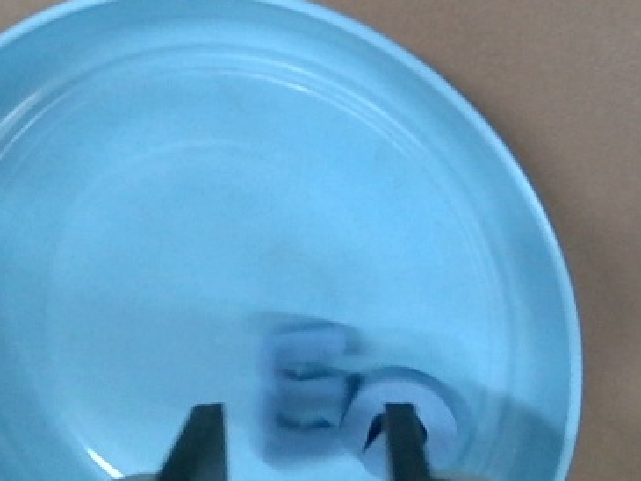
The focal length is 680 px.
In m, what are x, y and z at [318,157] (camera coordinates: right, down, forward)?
(0.000, -0.024, 0.194)

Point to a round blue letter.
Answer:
(404, 399)

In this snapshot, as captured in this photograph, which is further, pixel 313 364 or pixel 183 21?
pixel 313 364

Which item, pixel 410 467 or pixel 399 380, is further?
pixel 399 380

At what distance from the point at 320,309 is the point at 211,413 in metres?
0.057

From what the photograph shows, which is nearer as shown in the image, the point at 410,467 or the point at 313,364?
the point at 410,467

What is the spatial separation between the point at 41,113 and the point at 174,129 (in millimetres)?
40

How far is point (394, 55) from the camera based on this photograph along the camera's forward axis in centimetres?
17.2

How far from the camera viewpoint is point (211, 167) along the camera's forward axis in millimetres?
201

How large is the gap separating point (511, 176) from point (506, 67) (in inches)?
1.33

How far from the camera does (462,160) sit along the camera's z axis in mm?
181

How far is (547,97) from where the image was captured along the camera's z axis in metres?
0.185

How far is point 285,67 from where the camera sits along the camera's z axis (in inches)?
7.28

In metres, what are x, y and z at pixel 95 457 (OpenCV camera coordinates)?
(-0.073, 0.070, 0.228)

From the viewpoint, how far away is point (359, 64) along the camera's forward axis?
178mm

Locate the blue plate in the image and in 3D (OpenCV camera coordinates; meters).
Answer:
(134, 186), at (-0.056, -0.016, 0.207)

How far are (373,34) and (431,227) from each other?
0.056m

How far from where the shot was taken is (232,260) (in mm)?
207

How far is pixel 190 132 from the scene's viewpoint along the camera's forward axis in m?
0.199

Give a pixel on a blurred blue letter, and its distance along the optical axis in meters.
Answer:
(309, 380), 0.204 meters
